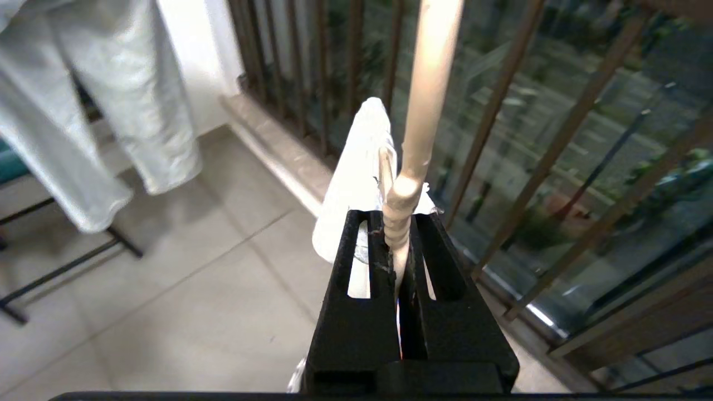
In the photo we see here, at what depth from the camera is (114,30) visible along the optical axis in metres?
0.810

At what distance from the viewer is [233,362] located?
1199 mm

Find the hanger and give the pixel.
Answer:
(426, 94)

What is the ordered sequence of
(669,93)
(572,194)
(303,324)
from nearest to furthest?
(669,93)
(572,194)
(303,324)

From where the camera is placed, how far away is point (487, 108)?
676mm

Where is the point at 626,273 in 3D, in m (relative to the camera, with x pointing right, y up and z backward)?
(0.482, -0.122, -0.640)

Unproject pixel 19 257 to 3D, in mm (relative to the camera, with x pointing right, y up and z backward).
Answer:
(-1368, -212, -1473)

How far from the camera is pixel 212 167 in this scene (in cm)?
171.4

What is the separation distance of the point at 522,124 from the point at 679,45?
244mm

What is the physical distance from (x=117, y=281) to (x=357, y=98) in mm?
1166

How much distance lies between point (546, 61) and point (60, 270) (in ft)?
5.422

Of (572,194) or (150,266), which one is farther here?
(150,266)

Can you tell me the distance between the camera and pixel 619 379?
0.776 m

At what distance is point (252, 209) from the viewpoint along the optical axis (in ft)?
5.115

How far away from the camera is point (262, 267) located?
139.7 centimetres

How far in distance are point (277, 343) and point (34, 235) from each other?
1.188m

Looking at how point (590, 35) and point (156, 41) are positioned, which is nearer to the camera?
point (590, 35)

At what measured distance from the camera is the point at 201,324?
1.280 meters
